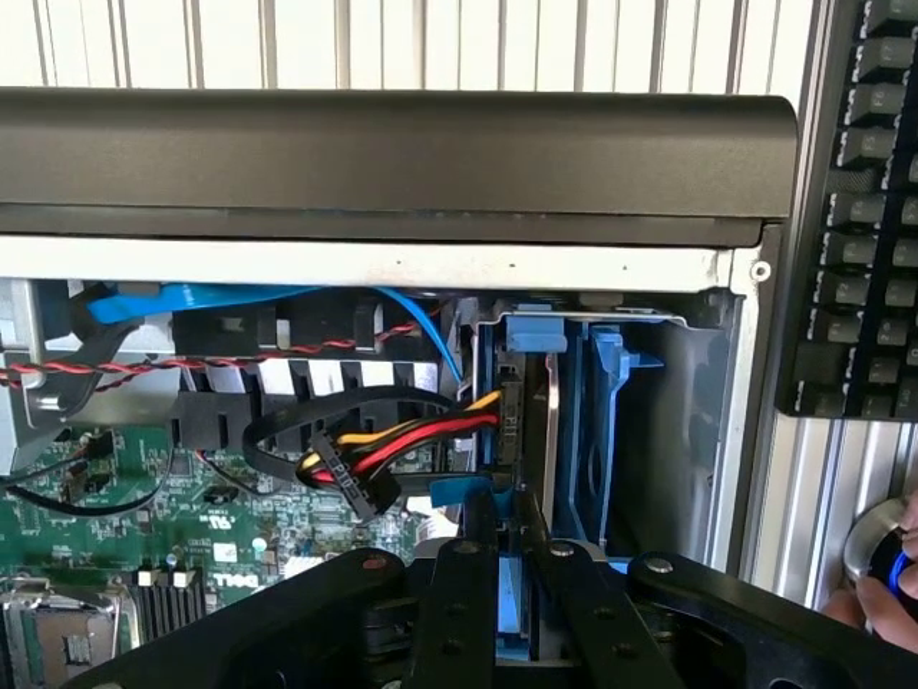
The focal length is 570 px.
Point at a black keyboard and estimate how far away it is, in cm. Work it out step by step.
Pixel: (852, 355)
Edge pixels: (848, 50), (848, 416)
Size in the image = 416 − 50 = 366 px
Actual size ≈ 17.9 cm
Distance from the camera = focal length × actual size / size in the image = 570 × 17.9 / 366 = 27.9 cm
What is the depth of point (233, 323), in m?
0.219
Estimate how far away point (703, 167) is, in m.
0.135
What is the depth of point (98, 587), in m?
0.337
